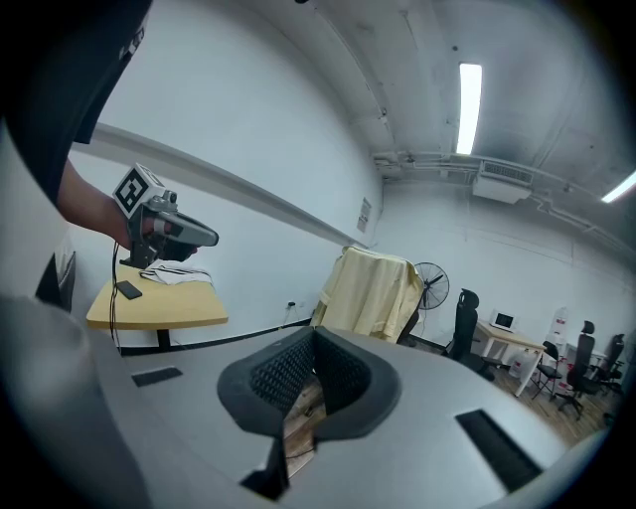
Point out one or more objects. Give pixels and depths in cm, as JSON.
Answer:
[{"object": "yellow garment", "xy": [374, 293], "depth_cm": 57.3}]

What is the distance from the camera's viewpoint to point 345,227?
7.209ft

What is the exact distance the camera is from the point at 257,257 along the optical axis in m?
1.387

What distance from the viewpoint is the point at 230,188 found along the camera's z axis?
1.060m

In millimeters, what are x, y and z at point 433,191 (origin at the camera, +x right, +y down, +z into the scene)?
(2359, -1270, 2505)

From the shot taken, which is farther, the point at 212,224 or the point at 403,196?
the point at 403,196

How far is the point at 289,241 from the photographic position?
5.416 ft

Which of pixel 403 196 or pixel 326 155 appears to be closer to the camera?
pixel 326 155

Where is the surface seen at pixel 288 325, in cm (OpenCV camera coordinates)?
(-39.3, 96.6, 189.2)

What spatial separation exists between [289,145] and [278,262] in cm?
117.1

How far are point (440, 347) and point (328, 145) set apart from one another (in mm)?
3705

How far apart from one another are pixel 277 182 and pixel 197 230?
3.838ft

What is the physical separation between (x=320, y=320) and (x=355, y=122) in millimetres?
2404

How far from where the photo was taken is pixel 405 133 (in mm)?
1869

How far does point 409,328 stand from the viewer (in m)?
0.611

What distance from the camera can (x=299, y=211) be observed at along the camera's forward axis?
153.6 centimetres

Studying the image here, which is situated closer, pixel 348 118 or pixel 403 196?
pixel 348 118

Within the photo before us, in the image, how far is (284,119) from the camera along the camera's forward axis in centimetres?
107.0
